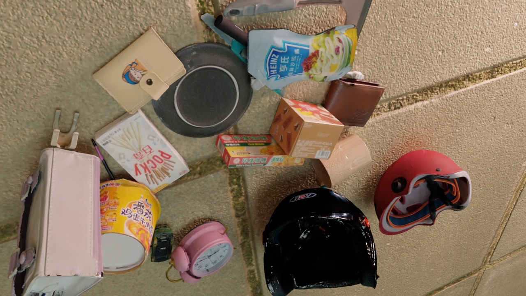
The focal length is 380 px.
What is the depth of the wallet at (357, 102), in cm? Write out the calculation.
Opposite edges: (366, 81), (344, 125)
True size: about 10.1 cm
Size in the image = sqrt((366 - 344)^2 + (125 - 81)^2) = 49 px
Distance = focal length * true size / size in the image = 380 * 10.1 / 49 = 78.3 cm
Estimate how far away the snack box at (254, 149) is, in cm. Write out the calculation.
Opposite edges: (222, 158), (304, 158)
True size: about 15.5 cm
Size in the image = 304 - 222 = 82 px
Distance = focal length * true size / size in the image = 380 * 15.5 / 82 = 71.8 cm
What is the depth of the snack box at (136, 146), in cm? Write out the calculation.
Opposite edges: (113, 120), (170, 184)
True size: about 14.8 cm
Size in the image = sqrt((170 - 113)^2 + (184 - 120)^2) = 86 px
Distance = focal length * true size / size in the image = 380 * 14.8 / 86 = 65.4 cm
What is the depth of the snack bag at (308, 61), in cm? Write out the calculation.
Opposite edges: (247, 59), (355, 54)
True size: about 18.2 cm
Size in the image = sqrt((355 - 247)^2 + (59 - 54)^2) = 108 px
Distance = focal length * true size / size in the image = 380 * 18.2 / 108 = 64.0 cm
